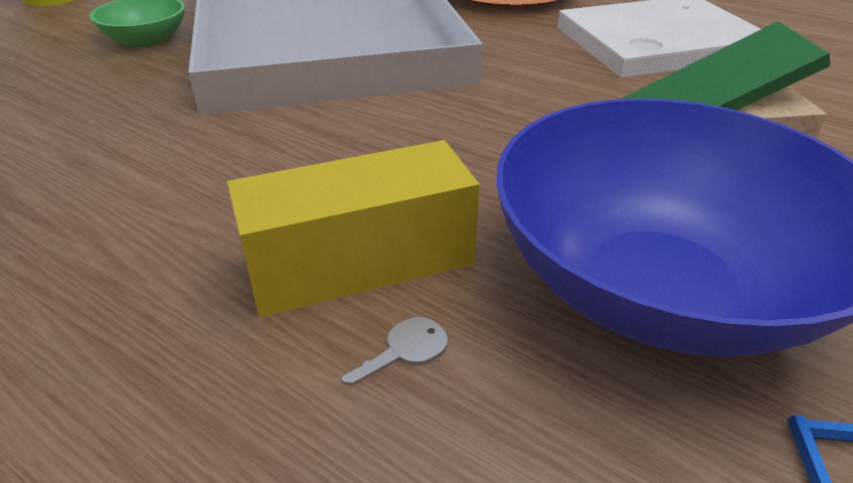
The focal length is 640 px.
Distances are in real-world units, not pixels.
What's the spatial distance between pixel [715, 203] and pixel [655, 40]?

25.1 centimetres

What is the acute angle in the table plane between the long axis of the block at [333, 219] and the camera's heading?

70°

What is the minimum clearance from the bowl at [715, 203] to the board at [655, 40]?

17.3 centimetres

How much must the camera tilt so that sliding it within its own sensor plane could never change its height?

51°

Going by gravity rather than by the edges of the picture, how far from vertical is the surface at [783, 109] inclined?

90°

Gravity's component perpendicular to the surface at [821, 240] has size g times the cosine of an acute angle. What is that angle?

54°

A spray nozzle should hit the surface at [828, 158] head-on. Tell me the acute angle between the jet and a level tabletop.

15°

